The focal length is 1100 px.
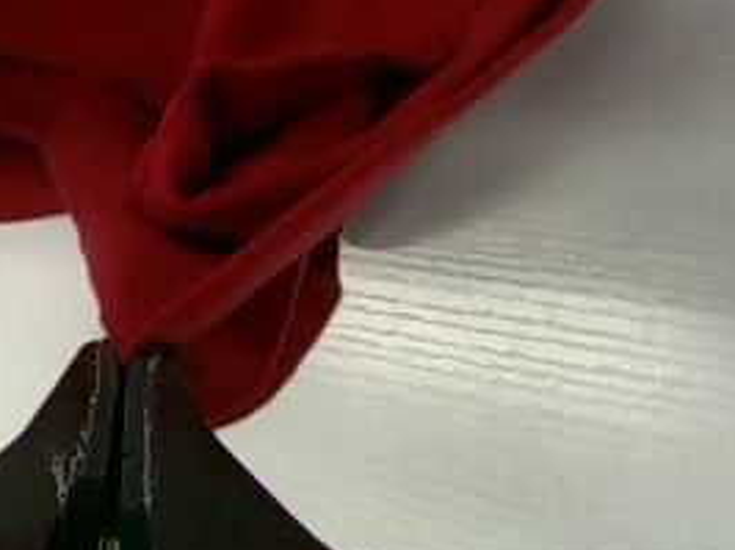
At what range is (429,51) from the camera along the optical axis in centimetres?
26.7

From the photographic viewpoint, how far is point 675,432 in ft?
0.940

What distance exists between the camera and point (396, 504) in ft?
1.083

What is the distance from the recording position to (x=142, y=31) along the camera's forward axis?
32.0 centimetres

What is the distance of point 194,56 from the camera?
29.9cm

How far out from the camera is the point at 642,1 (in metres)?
0.267

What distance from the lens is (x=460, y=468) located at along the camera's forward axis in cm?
31.7

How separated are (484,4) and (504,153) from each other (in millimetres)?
46

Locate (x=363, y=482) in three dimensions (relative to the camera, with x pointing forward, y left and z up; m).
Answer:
(0.335, 0.002, -0.062)

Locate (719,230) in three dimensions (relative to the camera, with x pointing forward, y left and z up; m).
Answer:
(0.271, -0.080, 0.011)

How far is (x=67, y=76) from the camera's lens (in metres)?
0.340

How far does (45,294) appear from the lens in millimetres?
383

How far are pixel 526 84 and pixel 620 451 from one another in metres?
0.096

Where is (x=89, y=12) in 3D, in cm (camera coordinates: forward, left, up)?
(32.5, 8.5, 8.1)

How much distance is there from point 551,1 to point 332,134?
58 millimetres

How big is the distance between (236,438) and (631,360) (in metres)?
0.129
